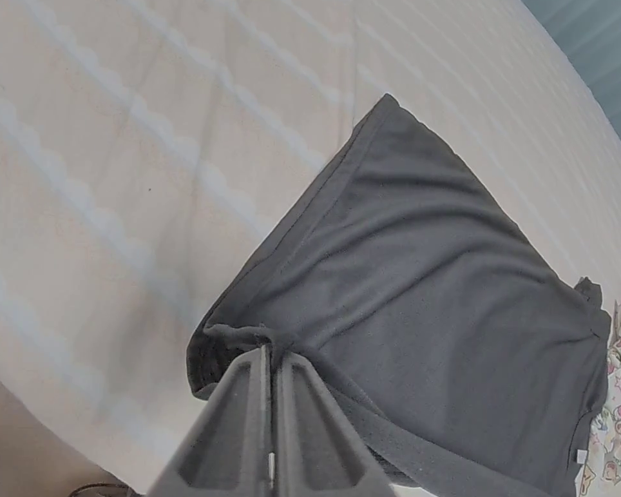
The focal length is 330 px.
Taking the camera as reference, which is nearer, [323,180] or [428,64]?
[323,180]

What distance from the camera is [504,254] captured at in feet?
1.219

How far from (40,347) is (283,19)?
1.186 feet

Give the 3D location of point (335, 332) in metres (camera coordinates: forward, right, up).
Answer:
(0.240, 0.018, -0.059)

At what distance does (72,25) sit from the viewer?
0.622 ft

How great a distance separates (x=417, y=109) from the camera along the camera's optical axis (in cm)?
36.3

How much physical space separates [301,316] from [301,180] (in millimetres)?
107

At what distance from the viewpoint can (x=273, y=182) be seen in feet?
0.835

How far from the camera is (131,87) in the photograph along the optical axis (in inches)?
8.30

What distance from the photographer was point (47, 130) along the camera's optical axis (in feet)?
0.576

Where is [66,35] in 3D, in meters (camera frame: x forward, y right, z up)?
(0.187, -0.192, 0.162)

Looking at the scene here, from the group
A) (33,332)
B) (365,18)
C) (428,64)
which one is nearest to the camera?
(33,332)

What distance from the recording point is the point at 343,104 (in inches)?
12.11

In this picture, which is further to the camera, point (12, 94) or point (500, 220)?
point (500, 220)

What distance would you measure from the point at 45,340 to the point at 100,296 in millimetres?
43

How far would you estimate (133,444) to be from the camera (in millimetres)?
181

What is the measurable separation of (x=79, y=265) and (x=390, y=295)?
0.226 meters

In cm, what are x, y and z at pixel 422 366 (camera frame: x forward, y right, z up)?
(27.9, 9.5, -10.1)

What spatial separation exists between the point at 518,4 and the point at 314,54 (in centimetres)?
101.0

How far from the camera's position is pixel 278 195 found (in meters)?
0.255

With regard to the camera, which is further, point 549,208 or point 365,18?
point 549,208

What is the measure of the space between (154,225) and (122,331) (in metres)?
0.070

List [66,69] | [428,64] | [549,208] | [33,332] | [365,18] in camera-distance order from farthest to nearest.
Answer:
[549,208] → [428,64] → [365,18] → [66,69] → [33,332]
